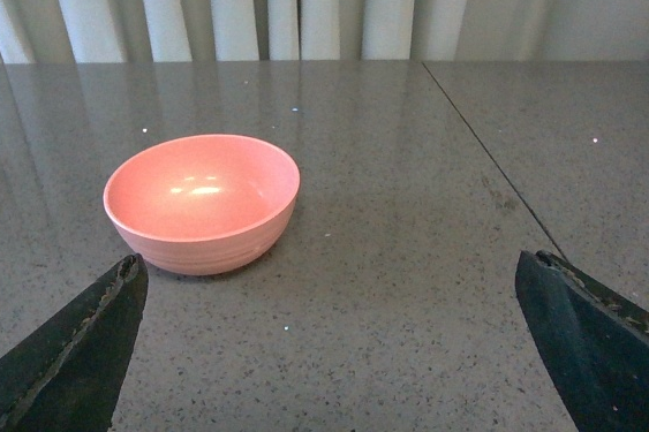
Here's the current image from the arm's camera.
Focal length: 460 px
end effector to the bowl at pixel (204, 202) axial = 247 mm
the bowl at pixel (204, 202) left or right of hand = left
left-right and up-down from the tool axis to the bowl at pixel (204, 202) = left 74 mm, down 158 mm
